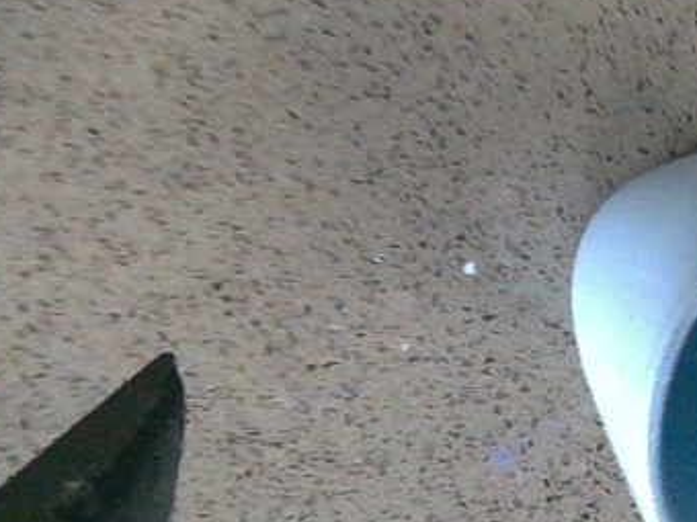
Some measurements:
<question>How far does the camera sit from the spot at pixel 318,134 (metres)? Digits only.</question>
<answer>0.205</answer>
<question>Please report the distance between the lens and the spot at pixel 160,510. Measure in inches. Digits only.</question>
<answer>3.7</answer>
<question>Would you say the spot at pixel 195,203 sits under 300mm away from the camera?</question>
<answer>yes</answer>
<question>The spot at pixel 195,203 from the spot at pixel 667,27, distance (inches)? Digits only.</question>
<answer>4.9</answer>
